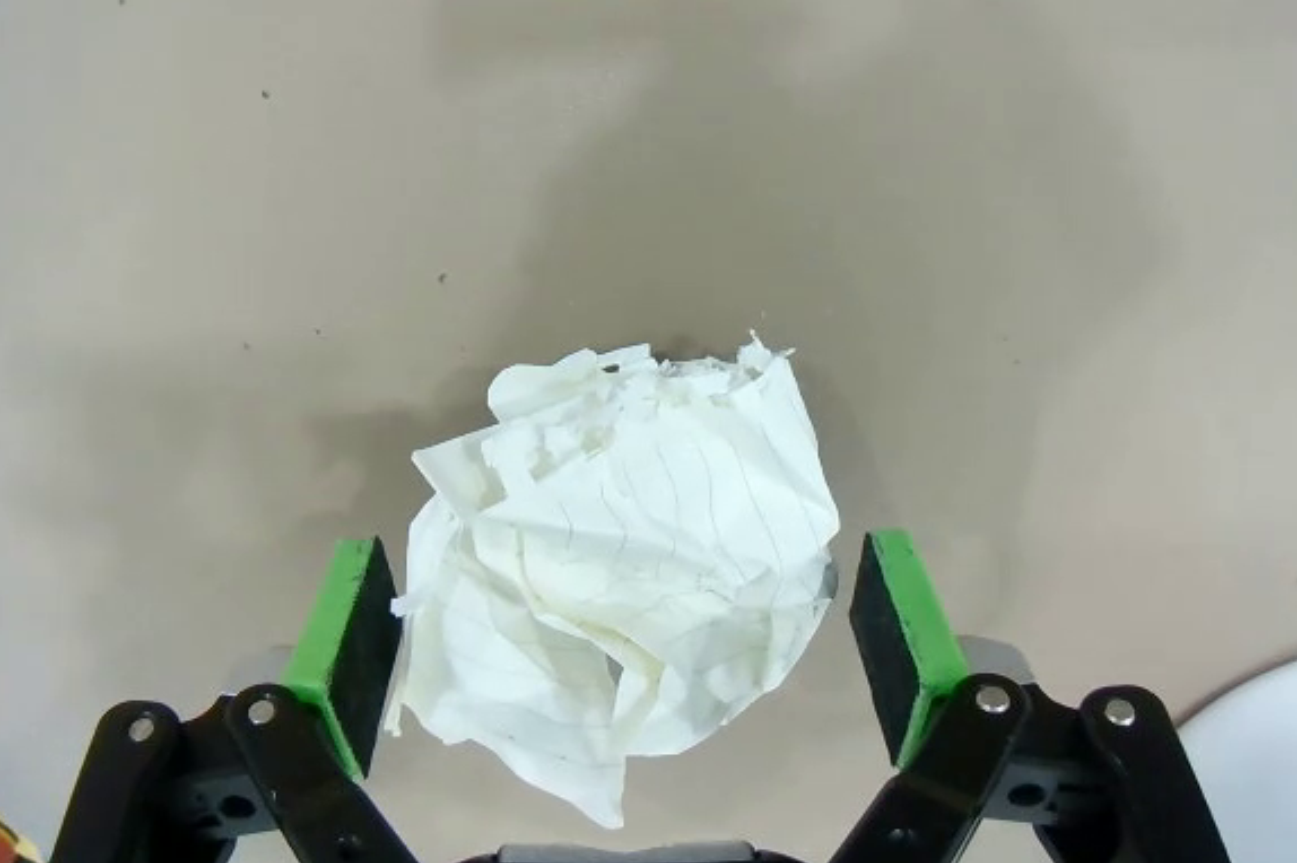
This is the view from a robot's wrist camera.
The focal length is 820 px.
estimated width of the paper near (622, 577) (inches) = 3
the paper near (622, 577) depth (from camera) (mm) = 116
